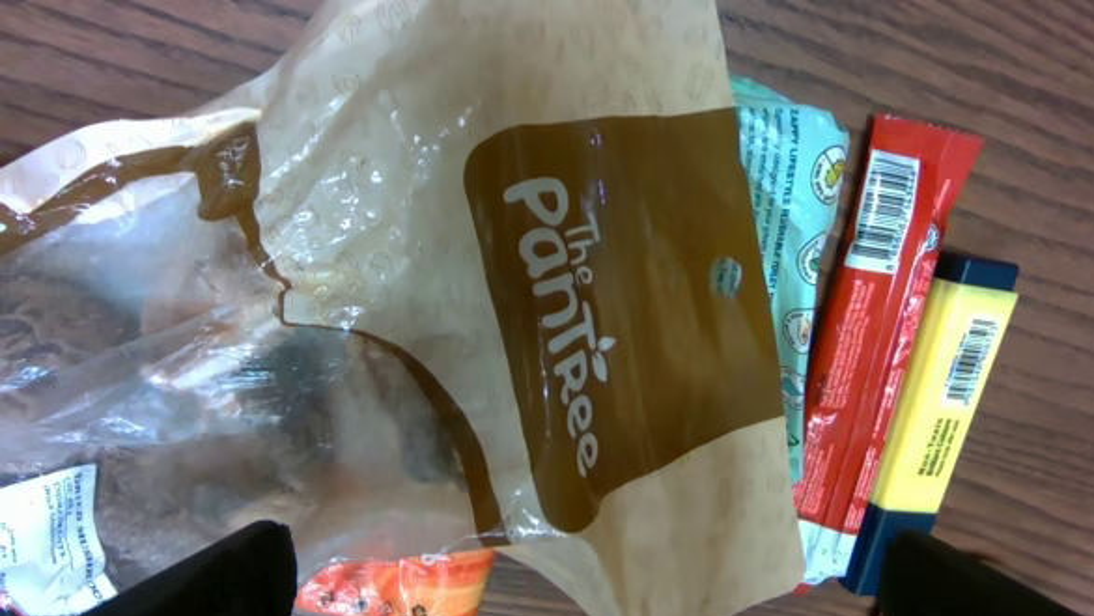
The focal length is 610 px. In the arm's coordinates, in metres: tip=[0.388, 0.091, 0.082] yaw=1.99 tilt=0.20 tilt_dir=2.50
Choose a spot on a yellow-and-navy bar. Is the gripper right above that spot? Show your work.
Yellow-and-navy bar: pixel (953, 404)
Spot straight below the gripper: (574, 492)
Offset right in the picture ≈ 0.125 m
Offset up in the picture ≈ -0.016 m (as if seen from straight overhead; perspective puts the point's pixel above the landing spot)
Picture right, in the arm's axes = (cos(yaw), sin(yaw)) = (cos(1.99), sin(1.99)) = (-0.407, 0.913)
Picture up, in the arm's axes = (-sin(yaw), cos(yaw)) = (-0.913, -0.407)
Move = offset right · picture right + offset up · picture up = 0.125 · (-0.407, 0.913) + (-0.016) · (-0.913, -0.407) = (-0.036, 0.121) m
New position = tip + move = (0.388, 0.091) + (-0.036, 0.121) = (0.352, 0.212) m
Distance to move = √((-0.036)² + 0.121²) = 0.126 m
Lined up (within 0.02 m)? 0.126 ≥ 0.02, so no
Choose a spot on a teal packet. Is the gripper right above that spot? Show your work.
Teal packet: pixel (794, 243)
Spot straight below the gripper: (574, 492)
Offset right in the picture ≈ 0.056 m
Offset up in the picture ≈ 0.039 m
Picture right, in the arm's axes = (cos(yaw), sin(yaw)) = (cos(1.99), sin(1.99)) = (-0.407, 0.913)
Picture up, in the arm's axes = (-sin(yaw), cos(yaw)) = (-0.913, -0.407)
Move = offset right · picture right + offset up · picture up = 0.056 · (-0.407, 0.913) + 0.039 · (-0.913, -0.407) = (-0.058, 0.035) m
New position = tip + move = (0.388, 0.091) + (-0.058, 0.035) = (0.330, 0.126) m
Distance to move = √((-0.058)² + 0.035²) = 0.068 m
Lined up (within 0.02 m)? 0.068 ≥ 0.02, so no
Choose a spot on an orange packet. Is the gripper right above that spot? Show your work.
Orange packet: pixel (404, 596)
Spot straight below the gripper: (574, 492)
Offset right in the picture ≈ -0.041 m
Offset up in the picture ≈ -0.060 m
Picture right, in the arm's axes = (cos(yaw), sin(yaw)) = (cos(1.99), sin(1.99)) = (-0.407, 0.913)
Picture up, in the arm's axes = (-sin(yaw), cos(yaw)) = (-0.913, -0.407)
Move = offset right · picture right + offset up · picture up = -0.041 · (-0.407, 0.913) + (-0.060) · (-0.913, -0.407) = (0.071, -0.013) m
New position = tip + move = (0.388, 0.091) + (0.071, -0.013) = (0.459, 0.078) m
Distance to move = √(0.071² + (-0.013)²) = 0.072 m
Lined up (within 0.02 m)? 0.072 ≥ 0.02, so no
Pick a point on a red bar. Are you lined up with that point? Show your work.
Red bar: pixel (869, 320)
Spot straight below the gripper: (574, 492)
Offset right in the picture ≈ 0.096 m
Offset up in the picture ≈ 0.010 m
Picture right, in the arm's axes = (cos(yaw), sin(yaw)) = (cos(1.99), sin(1.99)) = (-0.407, 0.913)
Picture up, in the arm's axes = (-sin(yaw), cos(yaw)) = (-0.913, -0.407)
Move = offset right · picture right + offset up · picture up = 0.096 · (-0.407, 0.913) + 0.010 · (-0.913, -0.407) = (-0.048, 0.084) m
New position = tip + move = (0.388, 0.091) + (-0.048, 0.084) = (0.340, 0.175) m
Distance to move = √((-0.048)² + 0.084²) = 0.097 m
Lined up (within 0.02 m)? 0.097 ≥ 0.02, so no
